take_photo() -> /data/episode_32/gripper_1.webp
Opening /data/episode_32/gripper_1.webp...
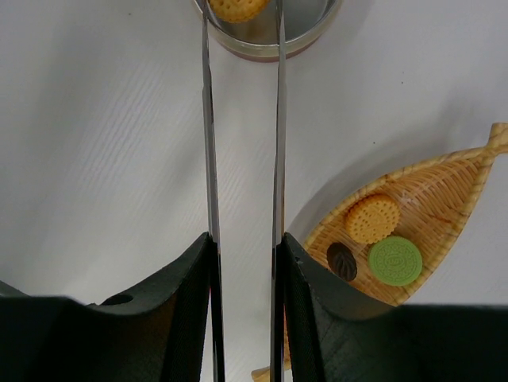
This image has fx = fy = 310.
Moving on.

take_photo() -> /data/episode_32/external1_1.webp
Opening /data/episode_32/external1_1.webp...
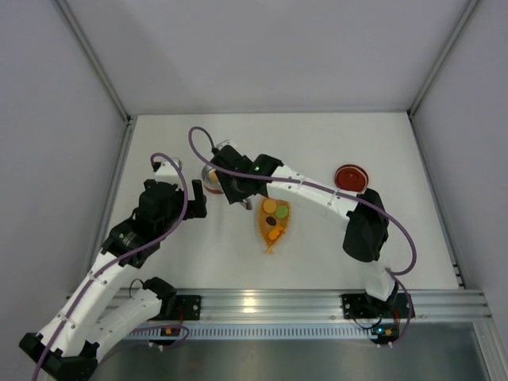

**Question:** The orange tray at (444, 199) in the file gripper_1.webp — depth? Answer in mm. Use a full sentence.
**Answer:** Relative to the camera, the orange tray at (444, 199) in the file gripper_1.webp sits at a depth of 254 mm.

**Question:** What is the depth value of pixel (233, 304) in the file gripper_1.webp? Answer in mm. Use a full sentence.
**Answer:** Pixel (233, 304) in the file gripper_1.webp is at a depth of 319 mm.

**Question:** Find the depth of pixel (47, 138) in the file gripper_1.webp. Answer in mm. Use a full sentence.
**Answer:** The distance between the lens and pixel (47, 138) in the file gripper_1.webp is 287 mm.

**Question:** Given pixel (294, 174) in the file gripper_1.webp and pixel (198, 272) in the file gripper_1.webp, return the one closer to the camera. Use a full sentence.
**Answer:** Depth-wise, of pixel (294, 174) in the file gripper_1.webp and pixel (198, 272) in the file gripper_1.webp, the nearer is pixel (198, 272) in the file gripper_1.webp.

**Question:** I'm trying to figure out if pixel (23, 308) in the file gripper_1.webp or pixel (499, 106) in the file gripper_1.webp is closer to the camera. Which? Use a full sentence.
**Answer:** Comparing pixel (23, 308) in the file gripper_1.webp with pixel (499, 106) in the file gripper_1.webp, the nearer to the camera is pixel (23, 308) in the file gripper_1.webp.

